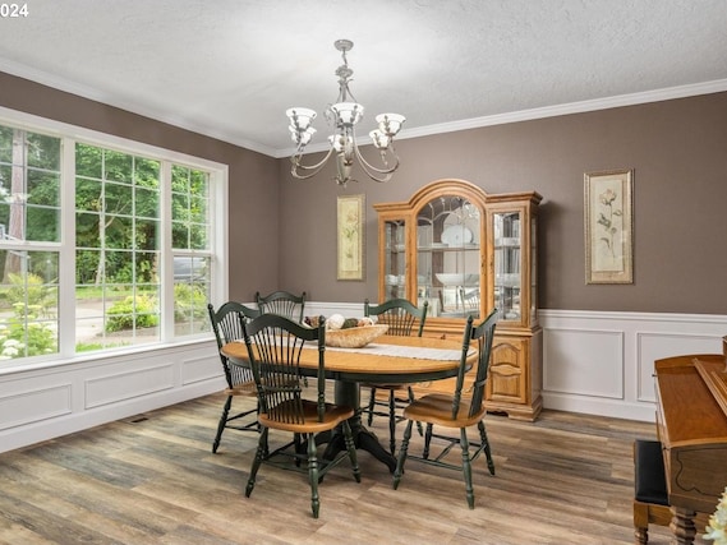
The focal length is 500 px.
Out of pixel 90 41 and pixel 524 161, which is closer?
pixel 90 41

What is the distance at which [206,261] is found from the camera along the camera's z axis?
5.08 metres

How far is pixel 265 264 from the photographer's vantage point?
18.6 feet

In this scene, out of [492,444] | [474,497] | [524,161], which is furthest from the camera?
[524,161]

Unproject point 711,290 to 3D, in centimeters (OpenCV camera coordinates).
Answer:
(265, 14, 371)

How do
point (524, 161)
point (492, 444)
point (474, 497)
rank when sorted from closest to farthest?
point (474, 497), point (492, 444), point (524, 161)

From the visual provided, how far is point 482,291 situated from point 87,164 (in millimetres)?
3377

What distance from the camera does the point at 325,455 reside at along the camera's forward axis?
3057 mm

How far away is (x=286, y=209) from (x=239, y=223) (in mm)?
662

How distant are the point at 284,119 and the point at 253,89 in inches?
29.8

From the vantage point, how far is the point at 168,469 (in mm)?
3112

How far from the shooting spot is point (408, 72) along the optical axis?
11.5 feet

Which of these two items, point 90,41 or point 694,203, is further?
point 694,203

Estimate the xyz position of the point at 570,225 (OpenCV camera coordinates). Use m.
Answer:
(1.78, -0.41, 4.21)

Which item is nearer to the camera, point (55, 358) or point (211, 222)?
point (55, 358)

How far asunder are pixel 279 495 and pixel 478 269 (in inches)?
96.6

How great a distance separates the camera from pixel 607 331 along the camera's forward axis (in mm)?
4066

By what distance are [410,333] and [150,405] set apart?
2.34 m

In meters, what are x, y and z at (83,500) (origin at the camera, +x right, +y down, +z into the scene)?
(-1.49, 1.22, 2.70)

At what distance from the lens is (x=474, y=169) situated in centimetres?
465

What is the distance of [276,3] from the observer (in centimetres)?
260

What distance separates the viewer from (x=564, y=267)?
4243mm

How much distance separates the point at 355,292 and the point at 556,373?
7.07 ft
